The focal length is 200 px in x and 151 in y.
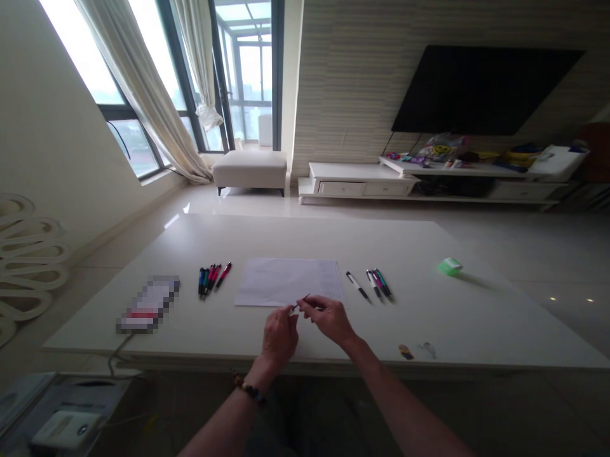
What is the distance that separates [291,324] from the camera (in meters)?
0.427

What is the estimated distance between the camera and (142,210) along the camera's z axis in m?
1.564

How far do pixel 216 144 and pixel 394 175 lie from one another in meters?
2.484

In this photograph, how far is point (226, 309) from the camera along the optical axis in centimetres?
51.6

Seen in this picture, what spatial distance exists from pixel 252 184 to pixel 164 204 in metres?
0.916

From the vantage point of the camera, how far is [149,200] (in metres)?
1.580

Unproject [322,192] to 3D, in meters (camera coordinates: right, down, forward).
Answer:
(0.150, -0.426, 1.805)

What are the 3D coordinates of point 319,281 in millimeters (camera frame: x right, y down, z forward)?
(41, 208, 610)

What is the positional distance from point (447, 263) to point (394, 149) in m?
1.855

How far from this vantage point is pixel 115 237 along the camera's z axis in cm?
140.5

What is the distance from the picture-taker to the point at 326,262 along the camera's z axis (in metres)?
0.692

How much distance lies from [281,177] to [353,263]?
4.777 feet

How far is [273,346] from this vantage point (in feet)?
1.311

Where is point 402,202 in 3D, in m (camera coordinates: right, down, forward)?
(0.915, -0.329, 2.018)

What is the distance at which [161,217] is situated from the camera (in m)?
1.851

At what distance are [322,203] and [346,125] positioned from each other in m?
0.958

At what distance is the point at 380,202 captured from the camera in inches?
75.57
